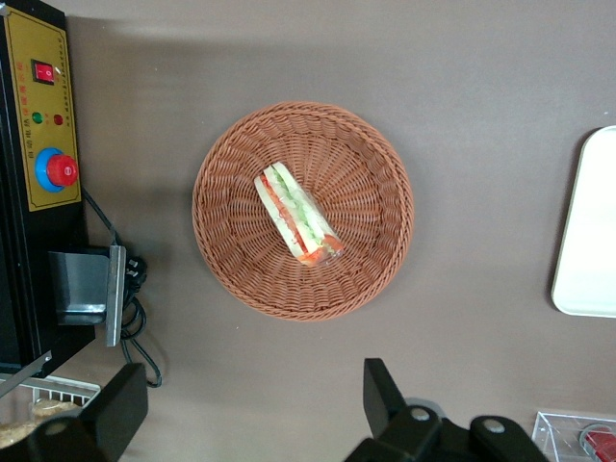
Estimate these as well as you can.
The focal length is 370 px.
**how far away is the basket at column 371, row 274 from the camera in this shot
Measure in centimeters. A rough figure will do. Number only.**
51

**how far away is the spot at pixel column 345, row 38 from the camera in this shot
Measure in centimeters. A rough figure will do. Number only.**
49

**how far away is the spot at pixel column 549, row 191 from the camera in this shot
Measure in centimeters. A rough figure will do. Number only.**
51

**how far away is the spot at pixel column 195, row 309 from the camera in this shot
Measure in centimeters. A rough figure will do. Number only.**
59

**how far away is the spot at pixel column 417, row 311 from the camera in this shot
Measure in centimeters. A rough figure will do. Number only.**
57

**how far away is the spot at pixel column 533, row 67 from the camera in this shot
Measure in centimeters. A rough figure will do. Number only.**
48

